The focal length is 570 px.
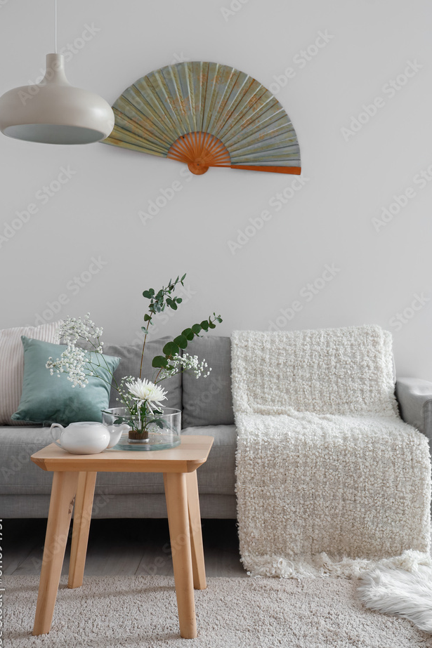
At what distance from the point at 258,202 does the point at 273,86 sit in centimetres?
58

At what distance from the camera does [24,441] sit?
2077mm

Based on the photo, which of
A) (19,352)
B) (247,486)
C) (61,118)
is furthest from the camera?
(19,352)

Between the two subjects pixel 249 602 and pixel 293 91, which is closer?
pixel 249 602

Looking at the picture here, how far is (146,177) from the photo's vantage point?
114 inches

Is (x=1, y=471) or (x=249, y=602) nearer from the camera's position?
(x=249, y=602)

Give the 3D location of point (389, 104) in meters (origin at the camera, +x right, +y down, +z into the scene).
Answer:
(0.87, -1.10, 2.85)

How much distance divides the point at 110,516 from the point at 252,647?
78 cm

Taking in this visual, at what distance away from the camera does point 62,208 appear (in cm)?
290

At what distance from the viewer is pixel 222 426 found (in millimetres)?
2452

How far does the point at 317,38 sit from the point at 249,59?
1.18ft

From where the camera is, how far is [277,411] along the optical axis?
2446 mm

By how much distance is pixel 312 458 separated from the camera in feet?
6.59

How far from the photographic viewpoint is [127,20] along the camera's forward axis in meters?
2.88

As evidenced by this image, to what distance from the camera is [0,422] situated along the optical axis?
7.93ft

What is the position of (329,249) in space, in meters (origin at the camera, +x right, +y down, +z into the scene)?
(0.57, -0.38, 2.88)

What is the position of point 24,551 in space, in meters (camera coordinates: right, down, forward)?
(-0.72, 0.86, 2.13)

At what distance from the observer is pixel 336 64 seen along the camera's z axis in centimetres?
286

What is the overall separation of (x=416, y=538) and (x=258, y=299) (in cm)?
134

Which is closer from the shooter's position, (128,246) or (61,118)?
(61,118)

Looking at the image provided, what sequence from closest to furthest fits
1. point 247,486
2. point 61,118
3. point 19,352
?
point 61,118
point 247,486
point 19,352

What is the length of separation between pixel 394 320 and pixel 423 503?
1.09m

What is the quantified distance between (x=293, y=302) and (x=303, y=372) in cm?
47
